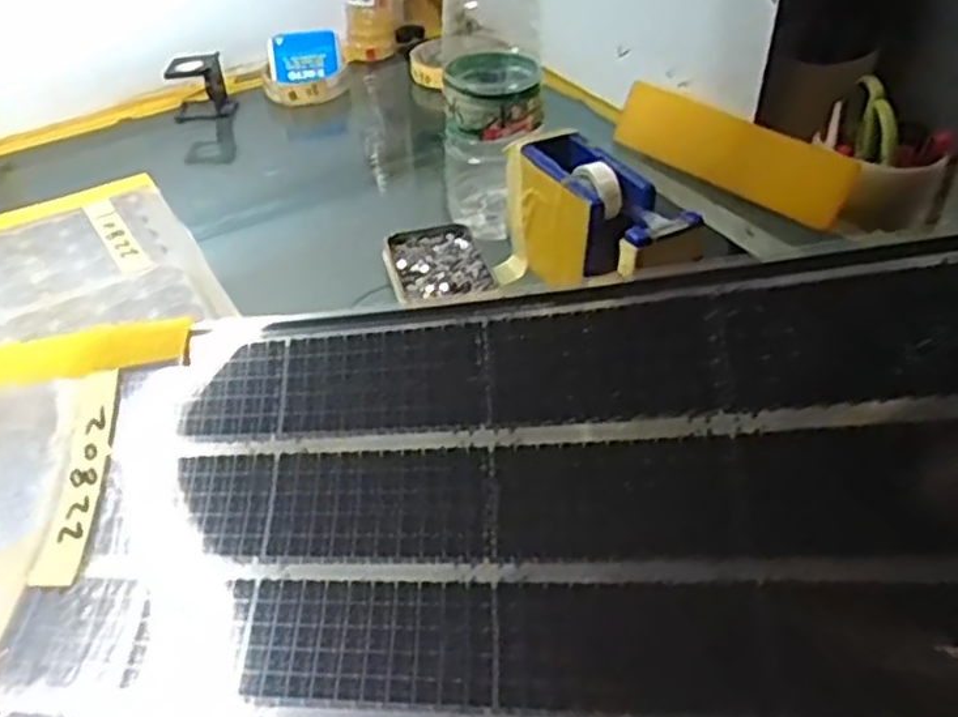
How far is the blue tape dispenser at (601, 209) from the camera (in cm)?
51.0
